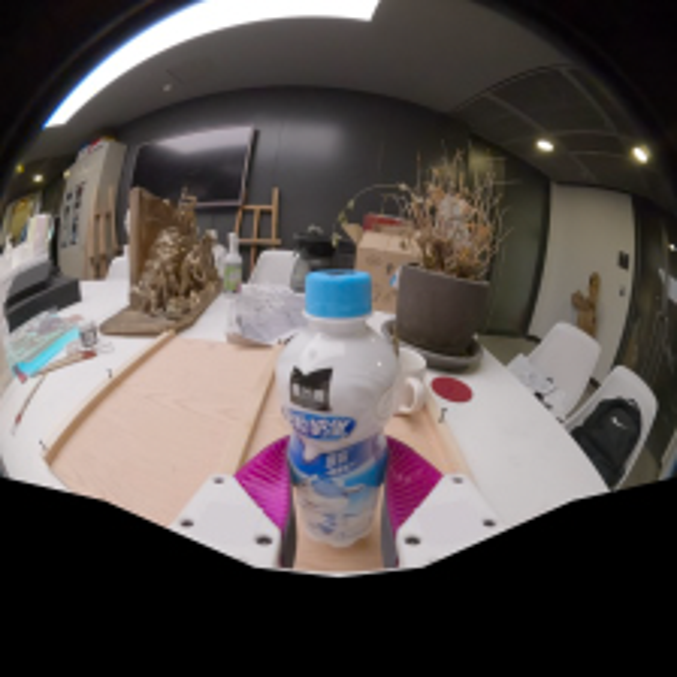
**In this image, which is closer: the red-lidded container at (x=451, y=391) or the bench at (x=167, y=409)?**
the bench

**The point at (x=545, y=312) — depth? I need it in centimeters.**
~311.5 cm

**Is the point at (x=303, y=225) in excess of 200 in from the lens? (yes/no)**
no

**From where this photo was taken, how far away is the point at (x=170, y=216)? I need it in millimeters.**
~706 mm

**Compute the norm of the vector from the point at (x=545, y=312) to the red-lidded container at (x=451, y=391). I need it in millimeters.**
~3973 mm

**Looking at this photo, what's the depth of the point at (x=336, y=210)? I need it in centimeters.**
~239.1 cm

